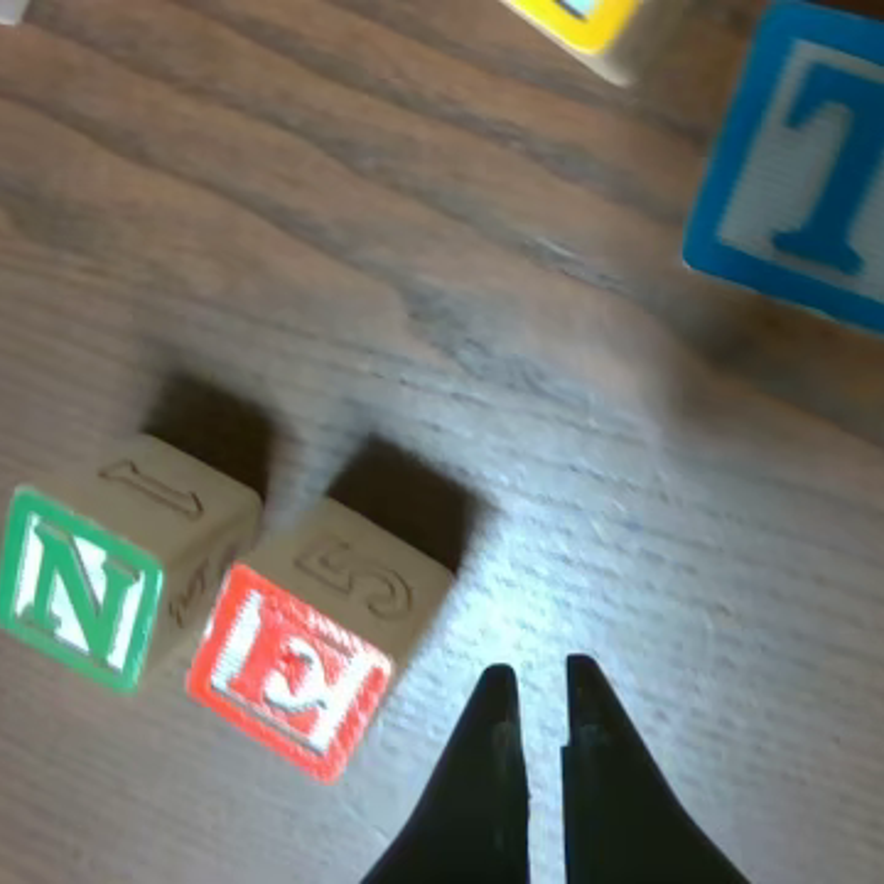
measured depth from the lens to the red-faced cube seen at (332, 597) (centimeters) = 13
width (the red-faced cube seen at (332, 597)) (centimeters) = 3
